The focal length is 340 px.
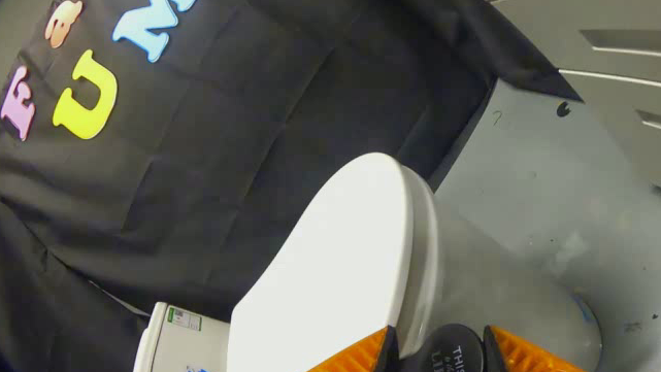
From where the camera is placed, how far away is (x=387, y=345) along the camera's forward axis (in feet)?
0.407

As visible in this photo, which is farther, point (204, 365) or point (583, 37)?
point (204, 365)

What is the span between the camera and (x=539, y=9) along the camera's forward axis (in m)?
0.195

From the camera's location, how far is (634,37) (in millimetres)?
136

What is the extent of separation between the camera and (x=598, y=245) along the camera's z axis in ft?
1.334

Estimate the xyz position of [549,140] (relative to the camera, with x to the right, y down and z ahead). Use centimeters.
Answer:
(45.1, -11.6, 59.7)

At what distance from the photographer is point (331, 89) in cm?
101.1

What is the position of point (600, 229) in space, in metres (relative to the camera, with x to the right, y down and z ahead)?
(0.428, 0.082, 0.414)

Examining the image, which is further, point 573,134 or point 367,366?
point 573,134

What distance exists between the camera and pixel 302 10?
94.4 cm

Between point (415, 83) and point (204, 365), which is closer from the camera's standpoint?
point (204, 365)

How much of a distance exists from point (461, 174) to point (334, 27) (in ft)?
2.142

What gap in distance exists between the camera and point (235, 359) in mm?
402

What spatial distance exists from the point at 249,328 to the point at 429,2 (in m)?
1.084

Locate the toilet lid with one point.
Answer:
(335, 262)

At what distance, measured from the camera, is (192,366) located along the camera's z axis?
40.1 centimetres

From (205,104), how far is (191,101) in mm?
57

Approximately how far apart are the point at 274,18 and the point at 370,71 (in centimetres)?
38.0
